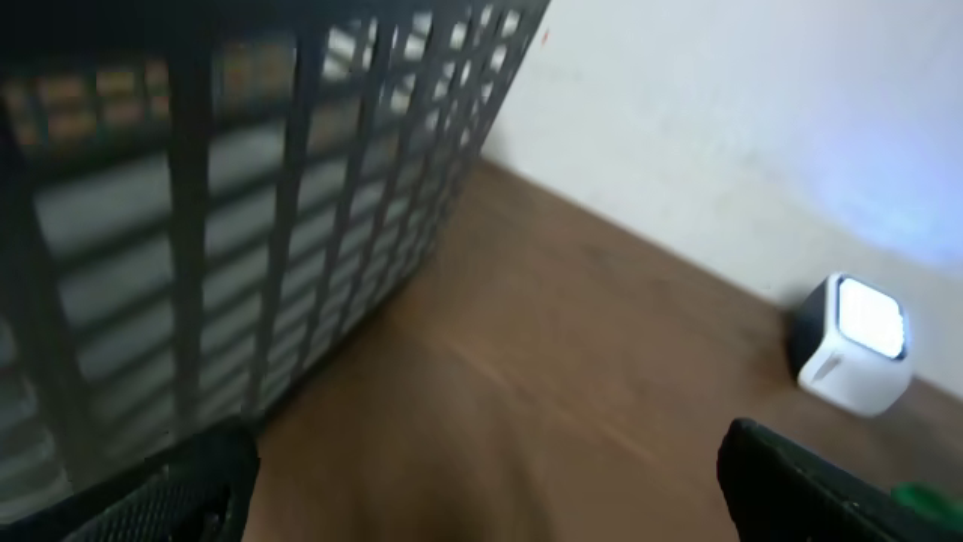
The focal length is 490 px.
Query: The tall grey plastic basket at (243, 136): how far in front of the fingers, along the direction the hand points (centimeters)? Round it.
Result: 5
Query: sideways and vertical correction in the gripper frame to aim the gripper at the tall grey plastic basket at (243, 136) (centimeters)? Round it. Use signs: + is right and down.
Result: [-6, -5]
